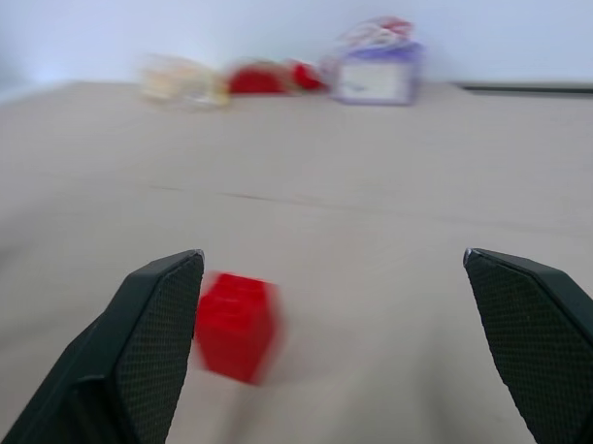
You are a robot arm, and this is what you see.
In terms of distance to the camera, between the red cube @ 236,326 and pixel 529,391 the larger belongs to the red cube @ 236,326.
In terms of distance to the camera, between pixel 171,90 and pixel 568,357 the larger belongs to pixel 171,90.
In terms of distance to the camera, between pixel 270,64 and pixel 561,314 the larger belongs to pixel 270,64.
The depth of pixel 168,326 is 8 cm.
